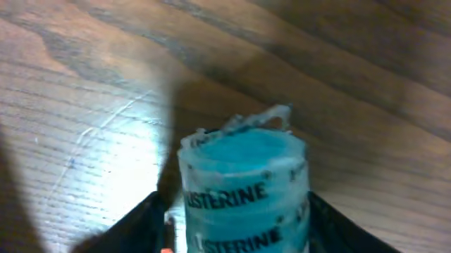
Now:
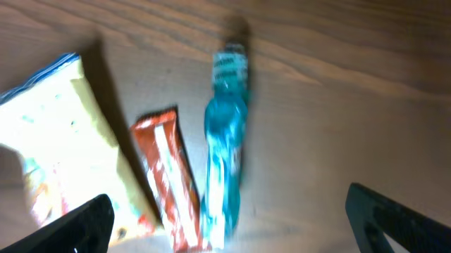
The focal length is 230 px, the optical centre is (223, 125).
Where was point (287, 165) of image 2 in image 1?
out of view
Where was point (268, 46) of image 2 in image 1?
[430, 99]
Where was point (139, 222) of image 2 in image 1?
out of view
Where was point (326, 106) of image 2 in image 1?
out of view
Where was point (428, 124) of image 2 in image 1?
out of view
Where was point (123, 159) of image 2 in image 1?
out of view
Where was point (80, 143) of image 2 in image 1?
out of view
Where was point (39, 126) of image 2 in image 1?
out of view
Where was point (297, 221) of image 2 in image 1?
out of view
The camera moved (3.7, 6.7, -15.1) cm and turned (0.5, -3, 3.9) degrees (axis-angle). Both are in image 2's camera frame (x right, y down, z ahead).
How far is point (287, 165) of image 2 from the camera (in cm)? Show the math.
In image 1: out of view, so can't triangulate
Depth ≈ 26.6 cm
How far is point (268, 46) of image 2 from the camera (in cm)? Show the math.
In image 1: (430, 99)
Lens distortion: small
With the camera's turn undone = (430, 99) rotated by (-0.5, 3, -3.9) degrees = (450, 85)
Disparity in x = 450 − 268 = 182 px
Pixels from centre = 450 − 223 = 227 px
Depth = (focal length × move right − pixels from centre × move ahead) ÷ disparity = (230 × 3.7 − 227 × (-15.1)) ÷ 182 = (851 − (-3427.7)) ÷ 182 = 4278.7 ÷ 182 = 23.5 cm
